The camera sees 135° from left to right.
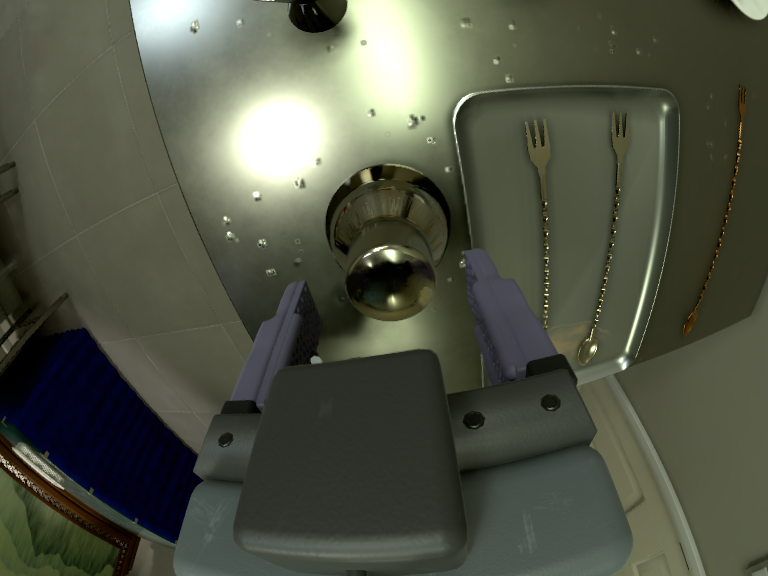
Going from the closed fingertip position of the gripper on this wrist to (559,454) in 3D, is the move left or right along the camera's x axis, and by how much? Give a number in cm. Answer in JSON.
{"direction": "right", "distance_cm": 3.2}

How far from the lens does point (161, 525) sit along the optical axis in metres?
1.352

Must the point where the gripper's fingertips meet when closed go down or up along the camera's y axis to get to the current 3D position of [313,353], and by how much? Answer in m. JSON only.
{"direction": "down", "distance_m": 0.029}

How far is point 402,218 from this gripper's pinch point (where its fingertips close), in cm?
4.2

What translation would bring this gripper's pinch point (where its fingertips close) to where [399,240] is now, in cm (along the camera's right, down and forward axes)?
(0.5, -2.2, -1.1)

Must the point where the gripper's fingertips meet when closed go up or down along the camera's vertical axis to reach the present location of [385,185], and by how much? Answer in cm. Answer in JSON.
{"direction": "up", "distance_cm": 5.9}

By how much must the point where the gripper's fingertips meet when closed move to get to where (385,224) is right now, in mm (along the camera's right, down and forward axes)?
(-2, -33, 3)

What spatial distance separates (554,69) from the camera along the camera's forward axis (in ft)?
0.544

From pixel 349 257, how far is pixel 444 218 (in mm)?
69

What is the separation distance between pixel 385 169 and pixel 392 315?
9.1cm

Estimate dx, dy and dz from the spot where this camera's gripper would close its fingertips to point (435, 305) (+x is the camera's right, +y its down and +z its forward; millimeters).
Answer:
(41, 14, 114)

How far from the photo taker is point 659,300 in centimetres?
27.4

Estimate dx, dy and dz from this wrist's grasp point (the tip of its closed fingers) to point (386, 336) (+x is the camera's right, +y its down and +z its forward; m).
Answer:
(0.000, 0.043, 0.132)

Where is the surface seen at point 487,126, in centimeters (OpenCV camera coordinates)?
(6.9, -10.7, 19.0)

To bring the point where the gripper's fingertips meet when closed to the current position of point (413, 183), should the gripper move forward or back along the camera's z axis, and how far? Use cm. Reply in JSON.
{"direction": "forward", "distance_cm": 2.5}

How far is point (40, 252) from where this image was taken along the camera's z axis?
3.350 ft

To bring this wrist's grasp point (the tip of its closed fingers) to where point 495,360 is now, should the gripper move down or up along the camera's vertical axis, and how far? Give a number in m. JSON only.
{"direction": "down", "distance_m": 0.025}

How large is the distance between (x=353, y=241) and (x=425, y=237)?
0.041 metres

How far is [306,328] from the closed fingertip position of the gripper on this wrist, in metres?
0.044

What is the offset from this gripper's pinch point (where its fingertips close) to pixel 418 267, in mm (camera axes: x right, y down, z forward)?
(13, -10, -11)
